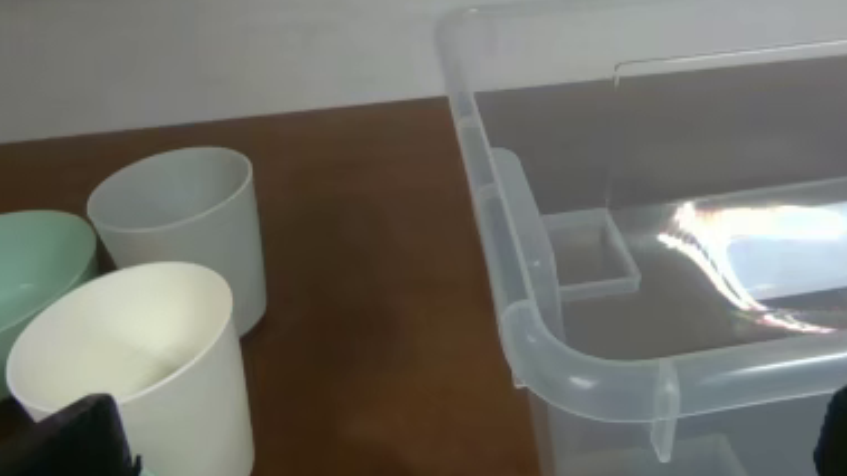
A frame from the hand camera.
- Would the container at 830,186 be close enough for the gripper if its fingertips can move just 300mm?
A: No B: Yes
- A
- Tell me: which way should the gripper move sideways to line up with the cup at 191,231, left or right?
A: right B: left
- B
